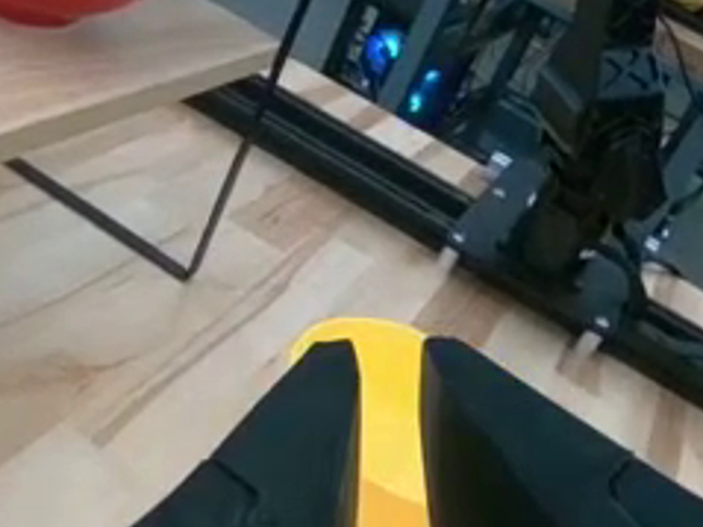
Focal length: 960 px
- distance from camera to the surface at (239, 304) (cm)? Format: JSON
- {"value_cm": 52.9}
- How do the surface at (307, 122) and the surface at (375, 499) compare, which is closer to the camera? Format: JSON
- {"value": "surface at (375, 499)"}
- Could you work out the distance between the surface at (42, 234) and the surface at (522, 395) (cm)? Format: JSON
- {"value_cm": 45.9}
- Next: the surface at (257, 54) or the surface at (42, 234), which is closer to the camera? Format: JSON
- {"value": "surface at (257, 54)"}
